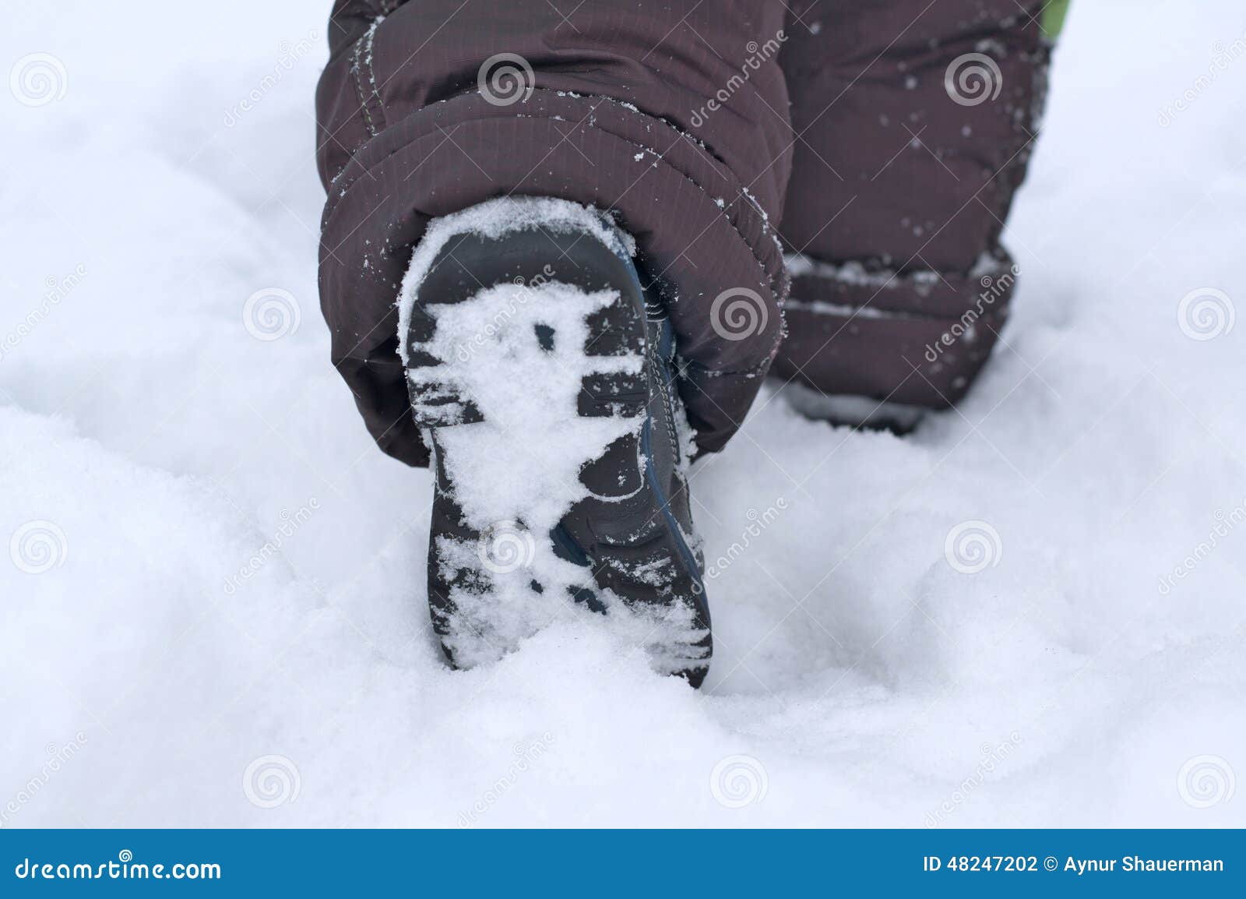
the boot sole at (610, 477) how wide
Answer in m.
roughly 0.075m
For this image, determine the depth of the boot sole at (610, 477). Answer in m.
The camera is 0.423m from the boot sole at (610, 477).
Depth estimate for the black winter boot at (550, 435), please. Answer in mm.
Somewhere near 417mm.
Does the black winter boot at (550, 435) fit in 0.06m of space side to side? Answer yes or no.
no
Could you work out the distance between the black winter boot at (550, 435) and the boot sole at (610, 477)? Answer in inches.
The distance is about 0.9in.
